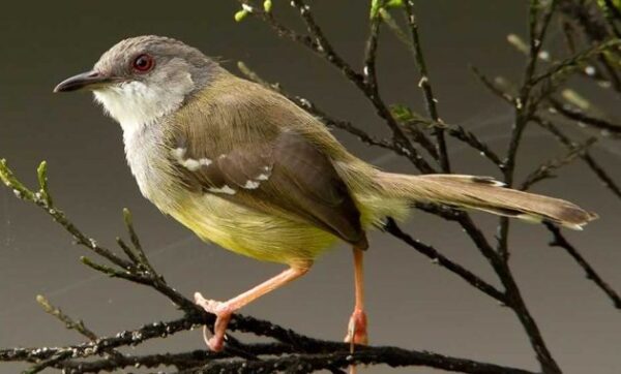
distance camera the bird seen at column 265, row 167
I need it in centimeters. Digits only.
32.5
distance camera the spot at pixel column 93, row 0
I need it in centimeters. Digits only.
43.3
distance camera the spot at pixel column 289, row 136
I need it in centimeters. Digits only.
32.6
distance camera the spot at pixel column 539, row 78
I need it in centimeters. Digits only.
30.0
distance camera the spot at pixel column 198, row 149
I need it in centimeters. Digits only.
33.1
